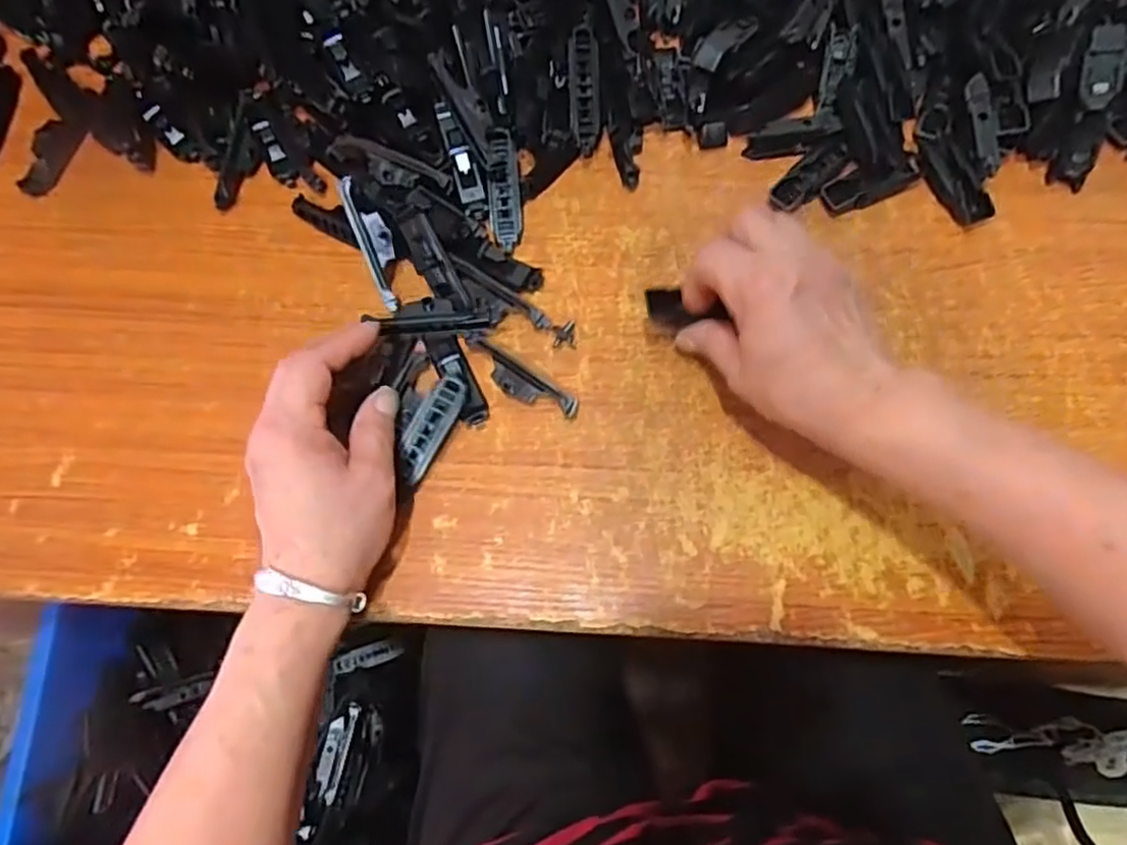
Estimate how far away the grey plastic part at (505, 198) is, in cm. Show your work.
Endpoints: (499, 128), (508, 252)
True size: about 7.9 cm
Size in the image = sqrt((508 - 499)^2 + (252 - 128)^2) = 124 px
Focal length: about 700 px
Depth = focal length * true size / size in the image = 700 * 7.9 / 124 = 44.6 cm
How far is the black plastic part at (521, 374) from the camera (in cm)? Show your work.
Endpoints: (464, 337), (576, 415)
True size: about 8.0 cm
Size in the image = sqrt((576 - 464)^2 + (415 - 337)^2) = 136 px
Depth = focal length * true size / size in the image = 700 * 8.0 / 136 = 41.2 cm
